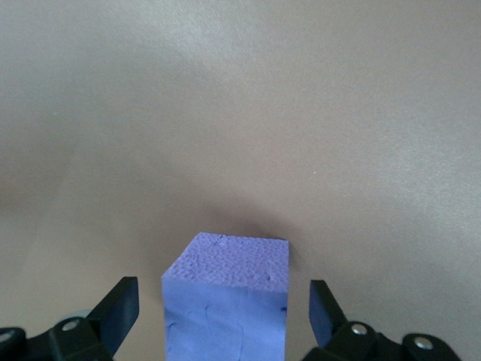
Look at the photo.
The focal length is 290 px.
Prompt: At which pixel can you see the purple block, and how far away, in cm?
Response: column 228, row 300, 13 cm

